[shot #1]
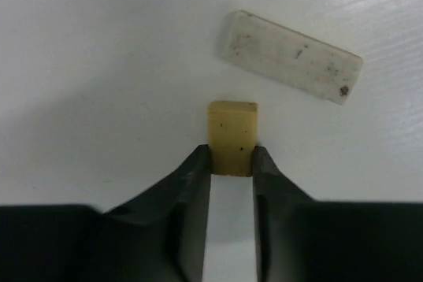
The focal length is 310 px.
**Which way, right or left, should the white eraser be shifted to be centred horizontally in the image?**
left

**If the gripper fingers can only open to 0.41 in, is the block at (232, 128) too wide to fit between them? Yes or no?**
yes

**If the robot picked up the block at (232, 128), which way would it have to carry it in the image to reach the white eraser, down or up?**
up

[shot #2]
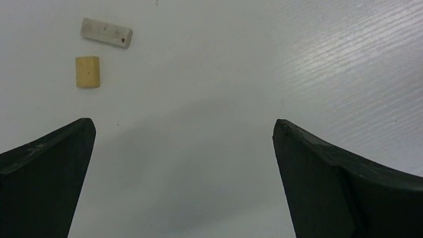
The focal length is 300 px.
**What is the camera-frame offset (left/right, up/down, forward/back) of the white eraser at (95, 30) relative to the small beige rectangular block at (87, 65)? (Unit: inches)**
0.4 in to the right; 1.4 in up; 0.1 in back

